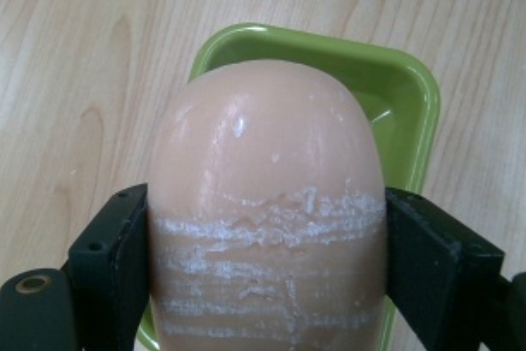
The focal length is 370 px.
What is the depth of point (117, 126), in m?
0.18
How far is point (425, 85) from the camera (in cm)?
13.3
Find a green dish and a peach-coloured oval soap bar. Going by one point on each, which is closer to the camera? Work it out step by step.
Green dish: pixel (389, 81), depth ≈ 14.2 cm
Peach-coloured oval soap bar: pixel (269, 221), depth ≈ 7.1 cm
Comparison: 7.1 < 14.2
Answer: peach-coloured oval soap bar
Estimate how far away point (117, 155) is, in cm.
18.3
